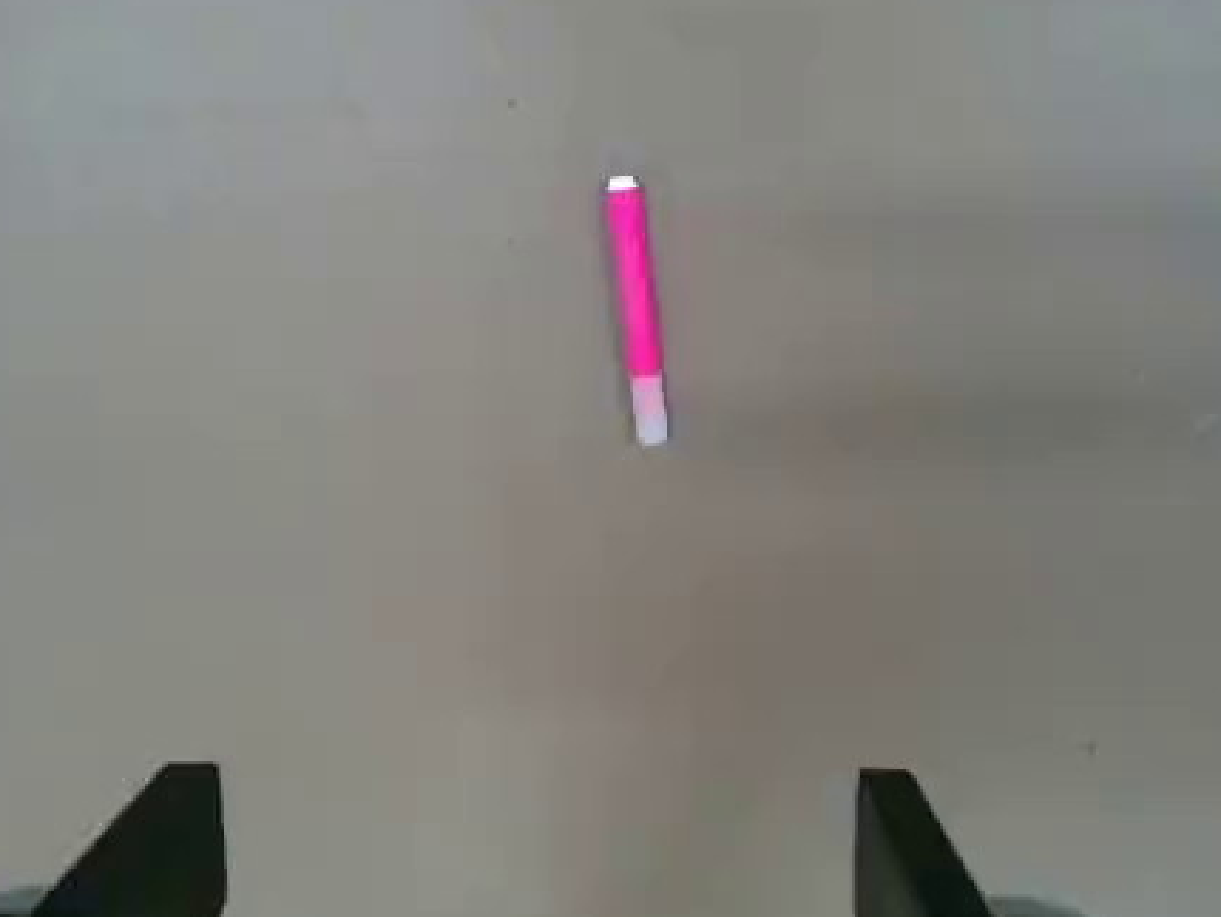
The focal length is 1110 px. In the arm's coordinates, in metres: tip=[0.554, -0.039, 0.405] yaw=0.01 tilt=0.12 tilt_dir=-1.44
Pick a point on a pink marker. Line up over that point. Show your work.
Pink marker: at (634, 308)
Going straight down, the gripper lands at: (590, 335)
Error right in the image ≈ 0.022 m
Error up in the image ≈ 0.015 m
Image right, in the arm's axes = (cos(yaw), sin(yaw)) = (cos(0.01), sin(0.01)) = (1.000, 0.010)
Image up, in the arm's axes = (-sin(yaw), cos(yaw)) = (-0.010, 1.000)
Move = error right × image right + error up × image up = 0.022 × (1.000, 0.010) + 0.015 × (-0.010, 1.000) = (0.022, 0.015) m
Goal = tip + move = (0.554, -0.039) + (0.022, 0.015) = (0.576, -0.024) m
Length of the move = √(0.022² + 0.015²) = 0.027 m
Lined up before moving (within 0.02 m)? 0.027 ≥ 0.02, so no
